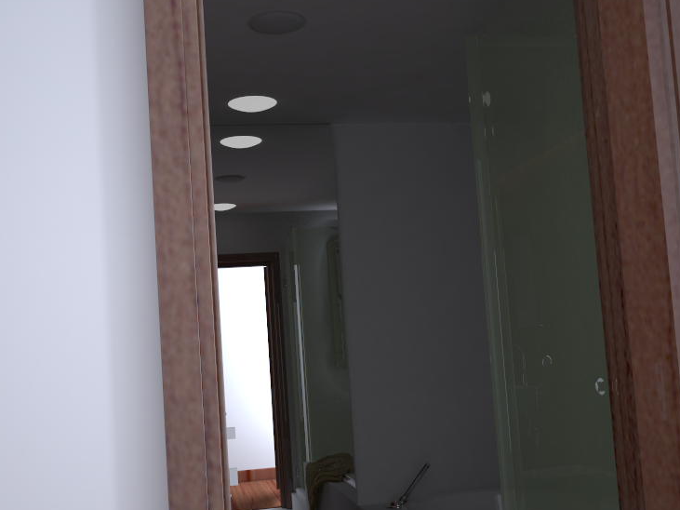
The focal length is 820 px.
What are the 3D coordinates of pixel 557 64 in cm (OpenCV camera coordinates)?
(50, -43, 190)

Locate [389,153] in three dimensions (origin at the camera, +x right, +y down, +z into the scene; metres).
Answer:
(0.25, -0.51, 4.18)

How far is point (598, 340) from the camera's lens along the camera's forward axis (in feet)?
5.77

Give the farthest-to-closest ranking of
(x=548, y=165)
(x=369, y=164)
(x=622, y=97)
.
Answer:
1. (x=369, y=164)
2. (x=548, y=165)
3. (x=622, y=97)

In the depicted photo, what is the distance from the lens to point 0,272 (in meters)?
1.24

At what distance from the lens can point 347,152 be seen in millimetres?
4136

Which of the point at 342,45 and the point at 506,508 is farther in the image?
the point at 342,45

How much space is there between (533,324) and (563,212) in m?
0.32

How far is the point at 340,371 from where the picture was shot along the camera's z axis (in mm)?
3968

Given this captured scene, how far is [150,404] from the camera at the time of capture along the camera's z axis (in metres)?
1.25

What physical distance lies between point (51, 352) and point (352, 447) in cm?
285

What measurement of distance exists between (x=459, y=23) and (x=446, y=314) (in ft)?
5.34

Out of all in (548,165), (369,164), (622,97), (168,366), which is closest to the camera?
(168,366)

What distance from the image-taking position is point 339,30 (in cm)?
294

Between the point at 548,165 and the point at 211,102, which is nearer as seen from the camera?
the point at 548,165

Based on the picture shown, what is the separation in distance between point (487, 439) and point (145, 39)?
128 inches

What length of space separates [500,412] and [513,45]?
38.4 inches

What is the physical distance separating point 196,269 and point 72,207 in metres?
0.22

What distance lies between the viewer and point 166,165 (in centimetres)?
125

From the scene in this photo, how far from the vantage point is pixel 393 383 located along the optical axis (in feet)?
13.2

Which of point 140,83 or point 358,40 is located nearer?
point 140,83

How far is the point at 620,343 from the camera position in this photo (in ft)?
4.68

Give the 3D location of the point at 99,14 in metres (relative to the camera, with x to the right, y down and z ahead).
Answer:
(-0.38, -0.38, 1.31)
